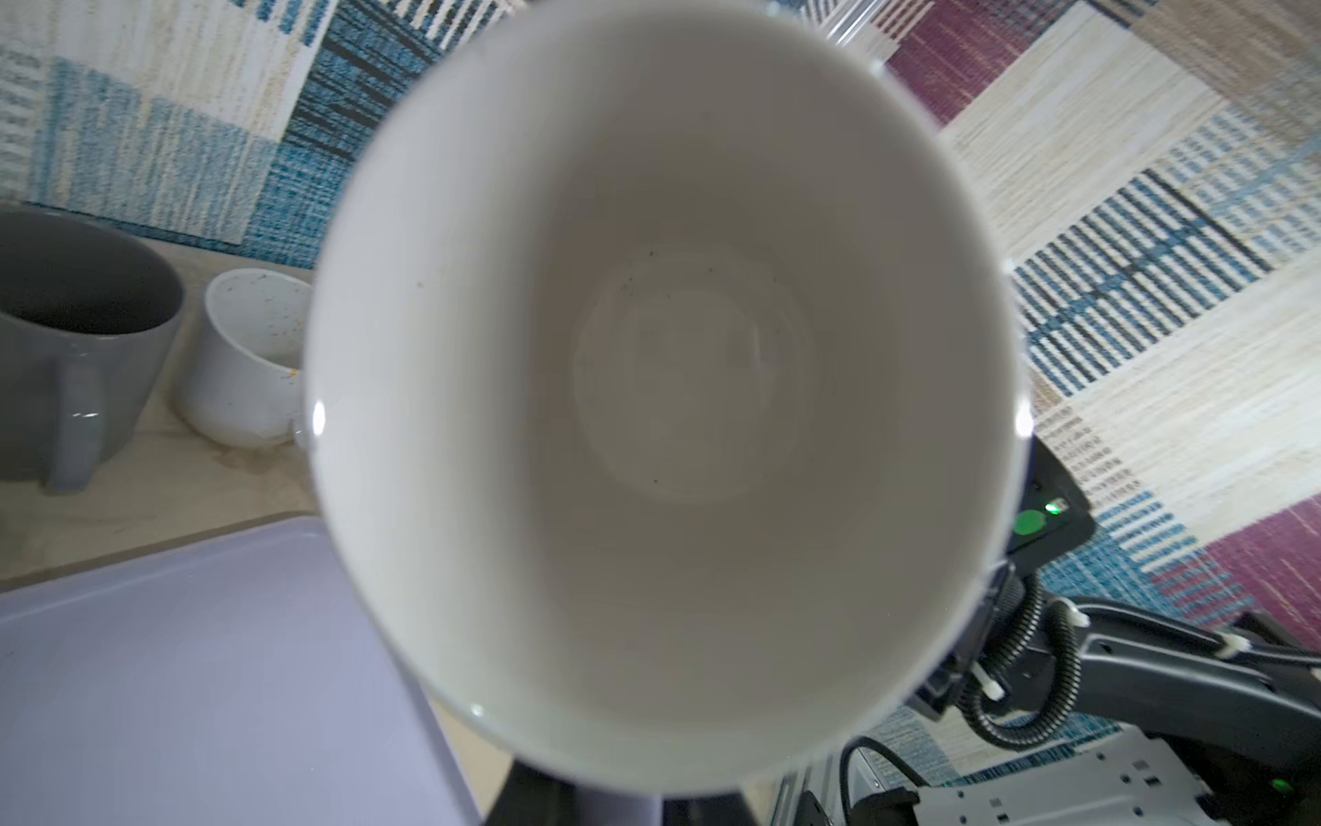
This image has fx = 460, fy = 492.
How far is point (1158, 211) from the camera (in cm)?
54.9
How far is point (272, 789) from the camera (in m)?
0.247
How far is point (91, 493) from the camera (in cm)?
26.7
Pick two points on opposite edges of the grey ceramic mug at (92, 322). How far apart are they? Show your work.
True size ≈ 12.4 cm
Edge pixels: (92, 223), (92, 473)
Apparent size = 473 − 223 = 250 px
